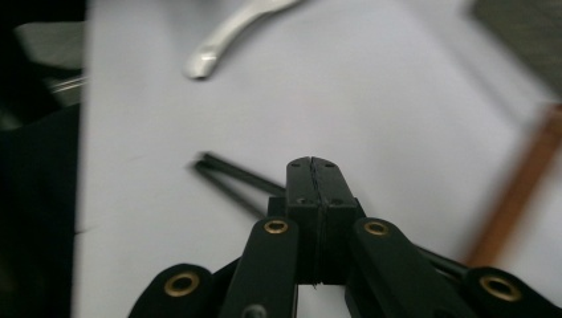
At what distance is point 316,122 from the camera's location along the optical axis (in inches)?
6.46

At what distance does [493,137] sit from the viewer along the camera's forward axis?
14.8cm

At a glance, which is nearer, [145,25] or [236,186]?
[236,186]

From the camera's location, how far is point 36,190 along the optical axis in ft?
0.773

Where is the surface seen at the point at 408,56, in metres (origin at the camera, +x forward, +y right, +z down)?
(0.181, 0.082, -0.066)

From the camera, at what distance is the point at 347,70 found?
0.181m

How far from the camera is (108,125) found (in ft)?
0.588

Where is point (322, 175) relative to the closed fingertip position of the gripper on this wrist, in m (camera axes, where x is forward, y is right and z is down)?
(-0.022, 0.004, -0.003)

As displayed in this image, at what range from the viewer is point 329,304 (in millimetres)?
119

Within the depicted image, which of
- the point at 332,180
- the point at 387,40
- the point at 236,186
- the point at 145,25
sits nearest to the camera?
the point at 332,180

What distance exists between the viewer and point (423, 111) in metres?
0.160

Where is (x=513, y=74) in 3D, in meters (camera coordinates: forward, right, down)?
(0.166, 0.136, -0.049)

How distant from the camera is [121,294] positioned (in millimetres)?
131

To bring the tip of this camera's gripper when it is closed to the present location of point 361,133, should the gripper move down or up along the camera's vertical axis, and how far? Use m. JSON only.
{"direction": "up", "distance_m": 0.023}

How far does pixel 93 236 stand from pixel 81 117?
0.578ft

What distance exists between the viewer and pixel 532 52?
158 millimetres

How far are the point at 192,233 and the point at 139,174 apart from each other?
4.9 cm

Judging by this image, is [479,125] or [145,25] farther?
[145,25]

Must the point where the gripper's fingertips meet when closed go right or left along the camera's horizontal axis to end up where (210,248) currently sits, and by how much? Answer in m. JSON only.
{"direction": "left", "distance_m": 0.042}

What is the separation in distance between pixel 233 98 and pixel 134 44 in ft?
0.330

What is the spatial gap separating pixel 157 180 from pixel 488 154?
0.570 ft

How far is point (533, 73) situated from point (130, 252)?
236 mm

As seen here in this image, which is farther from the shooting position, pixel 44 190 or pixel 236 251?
pixel 44 190

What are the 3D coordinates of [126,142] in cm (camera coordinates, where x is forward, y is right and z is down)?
(17.1, -9.2, -1.0)

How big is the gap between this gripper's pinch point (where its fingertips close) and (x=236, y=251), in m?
0.051

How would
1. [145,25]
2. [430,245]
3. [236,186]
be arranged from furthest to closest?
[145,25]
[236,186]
[430,245]
